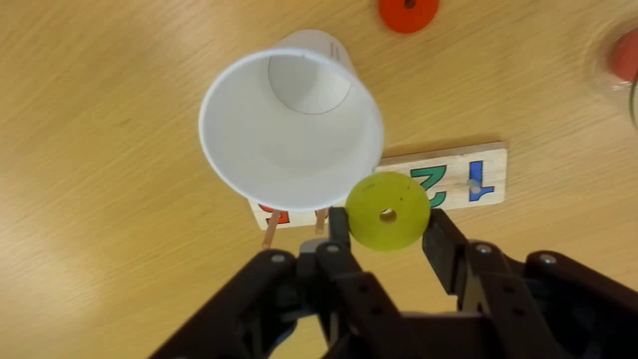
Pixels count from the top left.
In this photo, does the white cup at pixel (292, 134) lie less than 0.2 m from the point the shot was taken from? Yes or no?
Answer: No
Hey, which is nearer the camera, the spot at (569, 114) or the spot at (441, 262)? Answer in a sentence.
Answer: The spot at (441, 262) is closer to the camera.
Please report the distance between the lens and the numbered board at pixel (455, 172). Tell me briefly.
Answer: Looks like 0.293 m.
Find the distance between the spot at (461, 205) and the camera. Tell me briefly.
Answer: 0.311 m.
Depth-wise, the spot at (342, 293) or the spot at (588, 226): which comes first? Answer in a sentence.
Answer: It's the spot at (342, 293).
